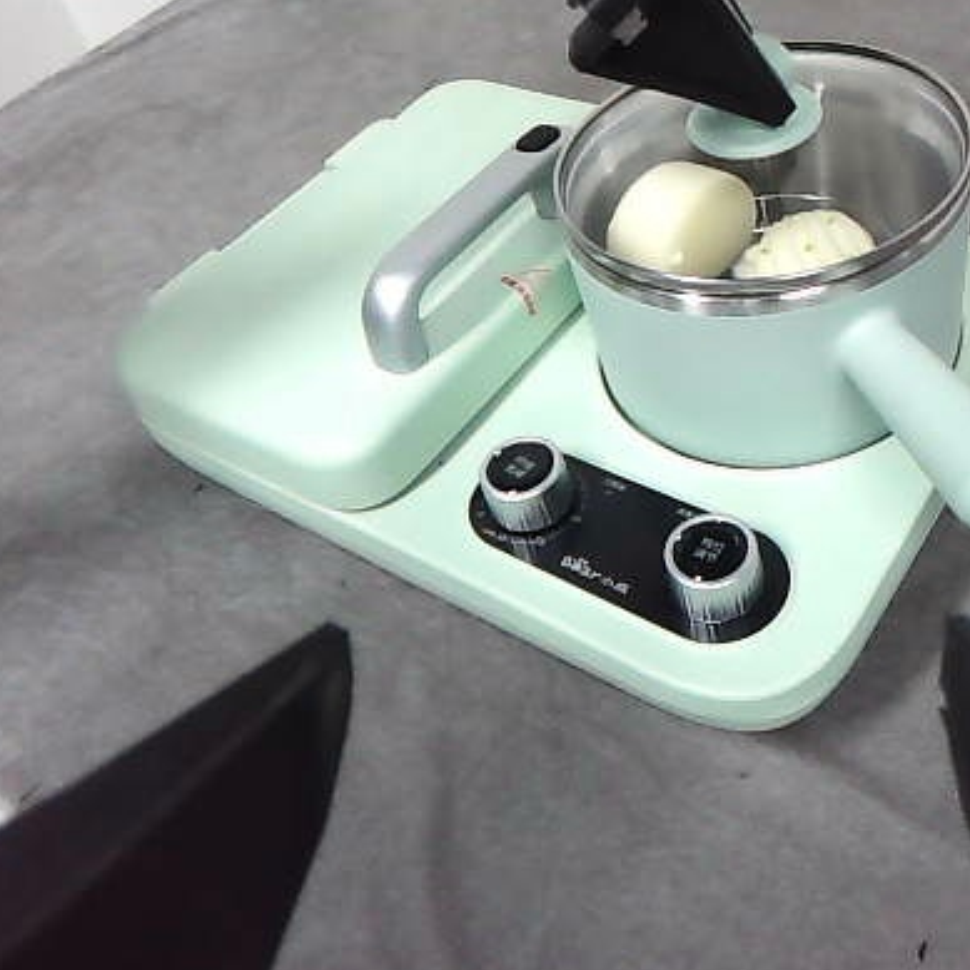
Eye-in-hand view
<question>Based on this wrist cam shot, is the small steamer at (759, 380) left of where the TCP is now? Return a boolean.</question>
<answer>false</answer>
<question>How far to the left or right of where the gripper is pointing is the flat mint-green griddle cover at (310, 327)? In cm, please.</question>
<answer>14.3 centimeters left</answer>
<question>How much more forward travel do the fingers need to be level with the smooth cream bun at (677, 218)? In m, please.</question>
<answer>0.330 meters</answer>
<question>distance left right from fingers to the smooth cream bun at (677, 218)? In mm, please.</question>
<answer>14 millimeters right</answer>
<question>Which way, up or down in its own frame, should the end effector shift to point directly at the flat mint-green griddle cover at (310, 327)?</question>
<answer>down</answer>
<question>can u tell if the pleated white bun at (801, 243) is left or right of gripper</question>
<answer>right</answer>
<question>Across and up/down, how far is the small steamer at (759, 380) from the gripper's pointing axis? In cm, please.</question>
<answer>4.1 centimeters right; 6.8 centimeters down</answer>
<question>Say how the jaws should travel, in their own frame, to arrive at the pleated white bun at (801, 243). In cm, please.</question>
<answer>6.0 centimeters right; 2.9 centimeters down; 30.7 centimeters forward</answer>
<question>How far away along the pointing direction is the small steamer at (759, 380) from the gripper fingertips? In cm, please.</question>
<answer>26.5 centimeters</answer>
